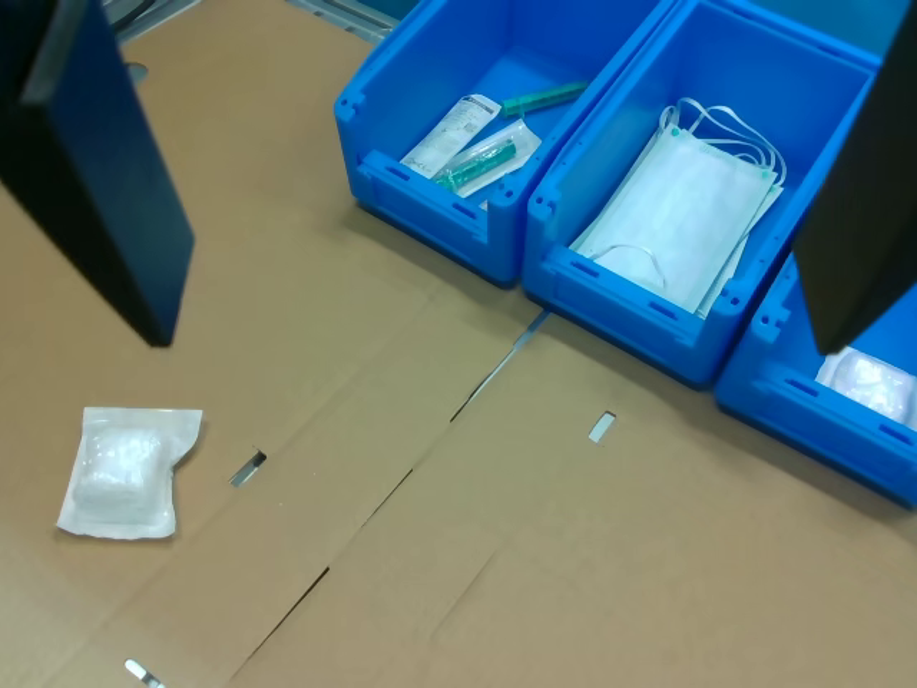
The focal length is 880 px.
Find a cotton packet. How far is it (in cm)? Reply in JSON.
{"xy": [132, 447], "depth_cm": 51.6}
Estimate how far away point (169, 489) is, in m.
0.523
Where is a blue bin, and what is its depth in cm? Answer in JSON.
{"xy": [495, 49], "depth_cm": 75.7}
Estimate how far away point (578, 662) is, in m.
0.494
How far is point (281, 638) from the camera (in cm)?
48.8
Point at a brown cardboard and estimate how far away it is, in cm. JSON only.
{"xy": [333, 340], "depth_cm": 61.7}
